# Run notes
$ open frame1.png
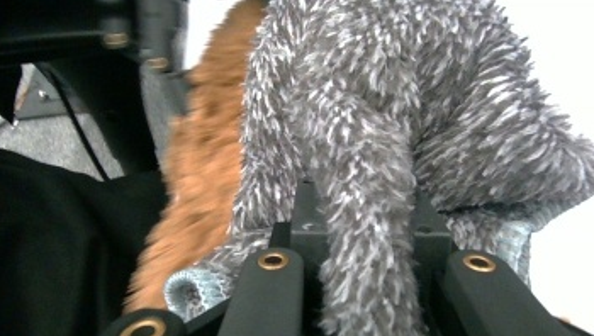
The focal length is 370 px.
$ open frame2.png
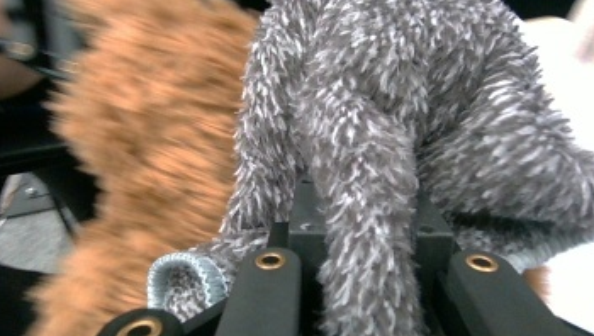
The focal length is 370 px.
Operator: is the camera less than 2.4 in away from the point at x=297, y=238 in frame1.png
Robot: No
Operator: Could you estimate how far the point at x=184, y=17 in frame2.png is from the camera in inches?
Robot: Approx. 6.4 in
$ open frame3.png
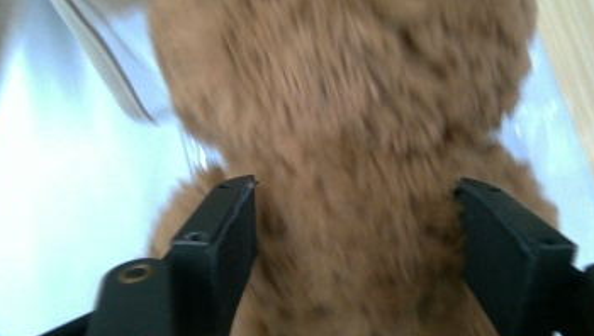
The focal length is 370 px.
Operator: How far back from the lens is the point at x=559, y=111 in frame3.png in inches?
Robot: Approx. 10.8 in
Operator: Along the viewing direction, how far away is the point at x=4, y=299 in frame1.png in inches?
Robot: Approx. 10.7 in
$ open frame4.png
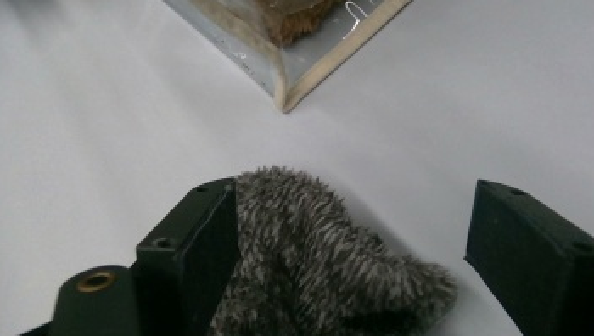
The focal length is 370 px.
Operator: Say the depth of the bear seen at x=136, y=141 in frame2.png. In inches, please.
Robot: Approx. 6.2 in
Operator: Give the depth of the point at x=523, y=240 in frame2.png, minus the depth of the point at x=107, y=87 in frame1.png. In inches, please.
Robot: -13.8 in
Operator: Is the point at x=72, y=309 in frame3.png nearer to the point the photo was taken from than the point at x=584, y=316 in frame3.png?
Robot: No
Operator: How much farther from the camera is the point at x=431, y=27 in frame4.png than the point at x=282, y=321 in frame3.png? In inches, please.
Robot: 4.0 in
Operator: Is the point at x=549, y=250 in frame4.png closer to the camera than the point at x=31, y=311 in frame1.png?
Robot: Yes
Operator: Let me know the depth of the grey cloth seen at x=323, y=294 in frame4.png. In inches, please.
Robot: Approx. 5.5 in
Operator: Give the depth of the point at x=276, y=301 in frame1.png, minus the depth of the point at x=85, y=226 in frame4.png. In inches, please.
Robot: -6.4 in
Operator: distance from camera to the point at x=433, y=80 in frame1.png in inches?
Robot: Approx. 3.5 in
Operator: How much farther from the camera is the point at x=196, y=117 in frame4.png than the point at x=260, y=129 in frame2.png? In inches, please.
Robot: 5.4 in
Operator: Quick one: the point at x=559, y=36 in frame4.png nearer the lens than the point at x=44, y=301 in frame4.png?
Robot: Yes
